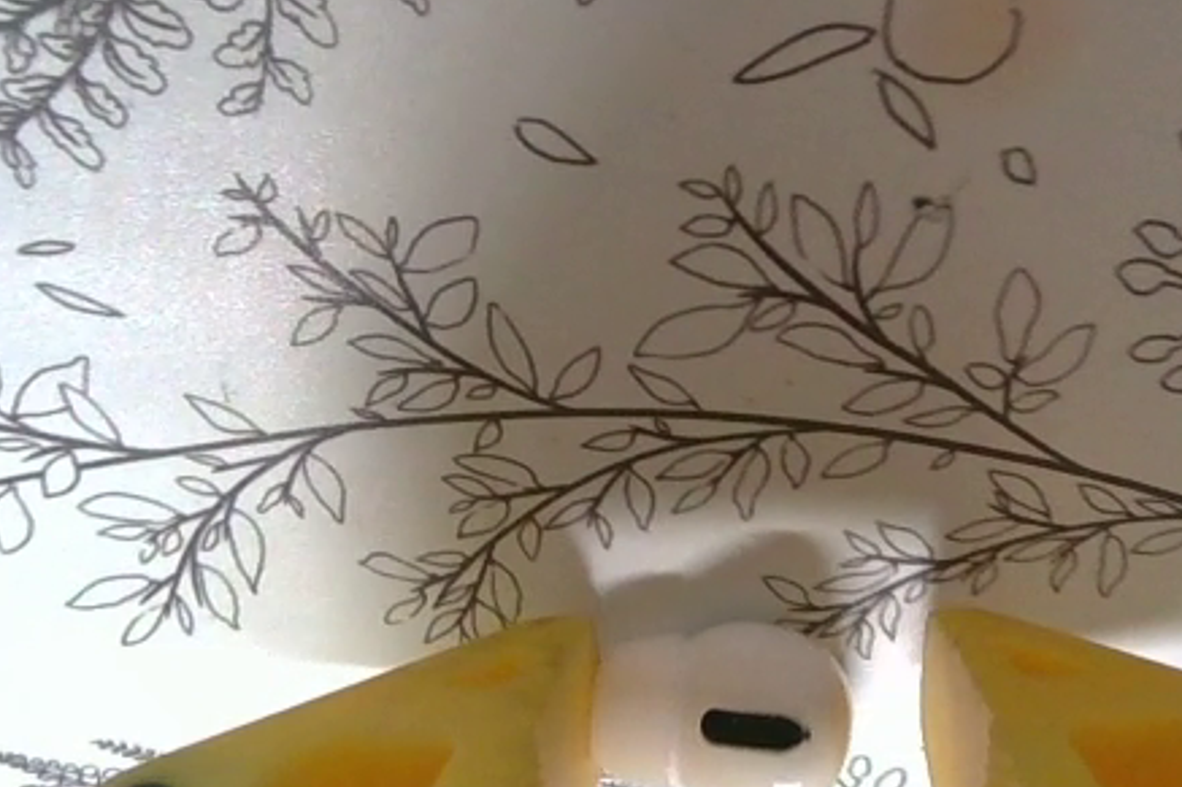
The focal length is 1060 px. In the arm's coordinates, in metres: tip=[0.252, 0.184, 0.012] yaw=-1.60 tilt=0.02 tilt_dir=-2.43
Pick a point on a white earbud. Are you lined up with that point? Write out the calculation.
White earbud: pixel (712, 688)
Going straight down, the gripper lands at: (765, 661)
Offset right in the picture ≈ -0.004 m
Offset up in the picture ≈ 0.001 m
Picture right, in the arm's axes = (cos(yaw), sin(yaw)) = (cos(-1.60), sin(-1.60)) = (-0.029, -1.000)
Picture up, in the arm's axes = (-sin(yaw), cos(yaw)) = (1.000, -0.029)
Move = offset right × picture right + offset up × picture up = -0.004 × (-0.029, -1.000) + 0.001 × (1.000, -0.029) = (0.001, 0.004) m
Goal = tip + move = (0.252, 0.184) + (0.001, 0.004) = (0.253, 0.188) m
Length of the move = √(0.001² + 0.004²) = 0.004 m
Lined up (within 0.02 m)? 0.004 < 0.02, so yes
